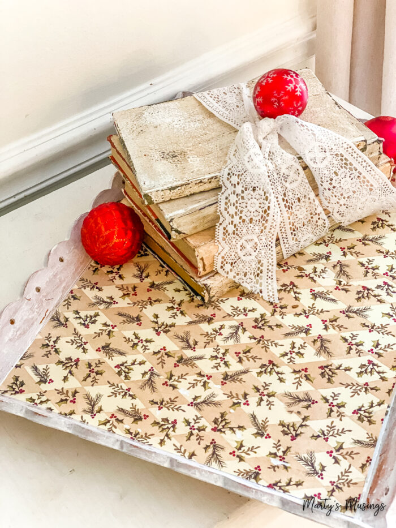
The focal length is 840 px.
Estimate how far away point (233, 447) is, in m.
0.717
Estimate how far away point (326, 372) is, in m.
0.761
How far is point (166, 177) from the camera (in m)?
0.805
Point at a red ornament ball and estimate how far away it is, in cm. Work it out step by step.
Pixel: (112, 234)
Edge pixels: (95, 260), (128, 207)
Apparent span = √((128 - 95)² + (260 - 207)²) = 62 px
Real span ≈ 6.3 cm
Distance from the camera = focal length × real span / apparent span = 840 × 6.3 / 62 = 85.4 cm
